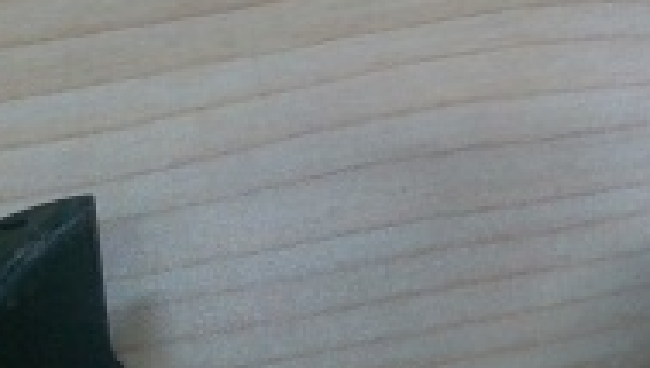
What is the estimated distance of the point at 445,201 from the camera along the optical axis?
11.1 centimetres

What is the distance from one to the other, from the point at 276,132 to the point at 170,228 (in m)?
0.022

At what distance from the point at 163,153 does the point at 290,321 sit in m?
0.034

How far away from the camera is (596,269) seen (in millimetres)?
105

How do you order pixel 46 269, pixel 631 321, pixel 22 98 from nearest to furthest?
pixel 46 269 → pixel 631 321 → pixel 22 98

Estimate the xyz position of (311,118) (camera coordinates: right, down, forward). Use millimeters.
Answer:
(-2, -10, 118)

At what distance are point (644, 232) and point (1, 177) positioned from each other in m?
0.097

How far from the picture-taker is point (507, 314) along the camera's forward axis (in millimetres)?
102

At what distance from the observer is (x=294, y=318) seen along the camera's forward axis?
103mm

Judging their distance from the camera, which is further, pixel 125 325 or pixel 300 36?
pixel 300 36

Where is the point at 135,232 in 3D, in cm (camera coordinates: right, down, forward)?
(-2.8, 0.7, 11.0)

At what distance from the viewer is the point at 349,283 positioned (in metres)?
0.105

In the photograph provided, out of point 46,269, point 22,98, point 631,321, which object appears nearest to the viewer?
point 46,269

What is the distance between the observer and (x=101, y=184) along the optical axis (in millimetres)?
114

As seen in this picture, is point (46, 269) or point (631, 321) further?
point (631, 321)

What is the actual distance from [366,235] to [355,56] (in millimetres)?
32

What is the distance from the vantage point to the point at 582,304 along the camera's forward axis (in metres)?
0.103

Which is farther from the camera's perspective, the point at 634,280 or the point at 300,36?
the point at 300,36

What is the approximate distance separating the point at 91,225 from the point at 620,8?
9.5 centimetres

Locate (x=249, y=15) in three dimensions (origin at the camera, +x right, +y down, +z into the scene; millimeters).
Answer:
(-13, -28, 129)

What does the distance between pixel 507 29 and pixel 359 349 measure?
0.199 ft

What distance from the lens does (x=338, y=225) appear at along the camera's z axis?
11.0cm

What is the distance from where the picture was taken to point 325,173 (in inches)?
4.48
